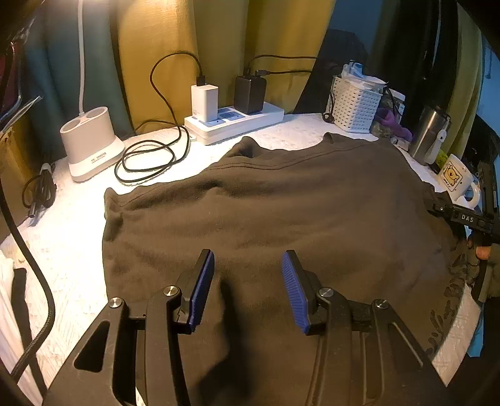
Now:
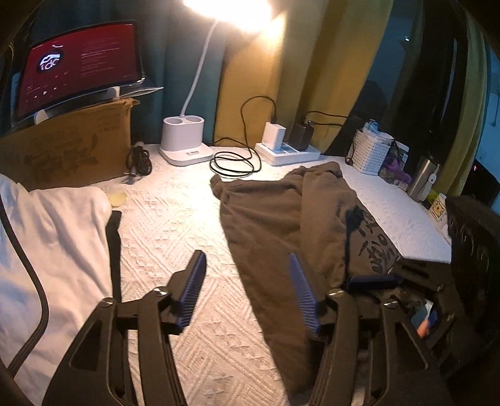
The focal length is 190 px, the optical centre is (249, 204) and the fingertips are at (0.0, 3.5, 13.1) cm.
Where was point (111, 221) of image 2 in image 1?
[16, 286]
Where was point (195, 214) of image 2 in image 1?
[88, 256]
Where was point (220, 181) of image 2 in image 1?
[112, 197]
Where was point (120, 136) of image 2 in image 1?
[10, 175]
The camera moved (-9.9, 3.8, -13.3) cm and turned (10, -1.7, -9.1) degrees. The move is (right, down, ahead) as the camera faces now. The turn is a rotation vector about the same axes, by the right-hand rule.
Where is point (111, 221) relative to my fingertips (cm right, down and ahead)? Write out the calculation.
In image 1: (16, 286)
Lens distortion: too large to triangulate
Depth ≈ 19.5 cm
Right of the camera ≈ -17.5 cm
Down from the camera ≈ 2.1 cm
Offset = (right, down, depth) − fingertips = (-17.5, 2.1, 19.5) − (0.0, 3.5, 13.1) = (-17.5, -1.4, 6.4) cm
Between the fingers? no
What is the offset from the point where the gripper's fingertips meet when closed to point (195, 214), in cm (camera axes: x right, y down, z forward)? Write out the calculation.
In image 1: (88, 256)
Lens distortion: too large to triangulate
Depth ≈ 25.5 cm
Right of the camera ≈ -7.5 cm
Down from the camera ≈ 1.4 cm
Offset = (right, down, depth) − fingertips = (-7.5, 1.4, 25.5) − (0.0, 3.5, 13.1) = (-7.5, -2.1, 12.4) cm
Between the fingers? no
